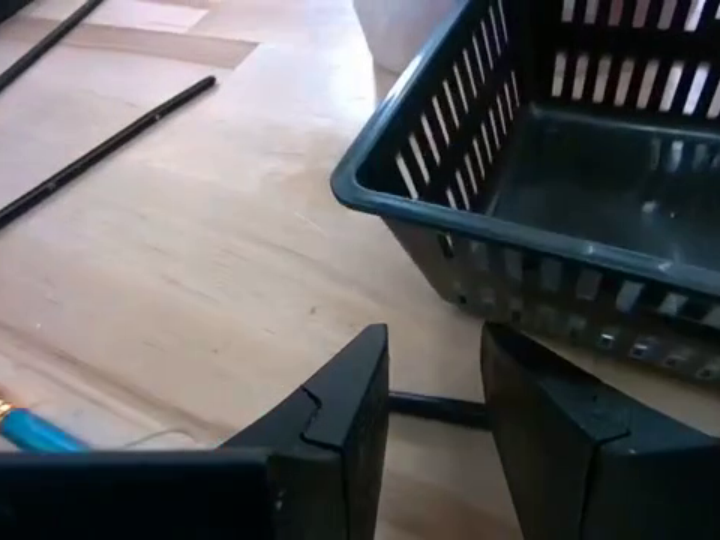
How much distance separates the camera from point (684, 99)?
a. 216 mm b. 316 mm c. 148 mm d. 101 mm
c
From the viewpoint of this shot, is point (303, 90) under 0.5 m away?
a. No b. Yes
b
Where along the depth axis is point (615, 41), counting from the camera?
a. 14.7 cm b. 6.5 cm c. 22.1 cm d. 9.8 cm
a
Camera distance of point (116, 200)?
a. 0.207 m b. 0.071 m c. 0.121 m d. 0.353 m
a
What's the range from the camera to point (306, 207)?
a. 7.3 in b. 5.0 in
a
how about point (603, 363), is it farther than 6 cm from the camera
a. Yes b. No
a
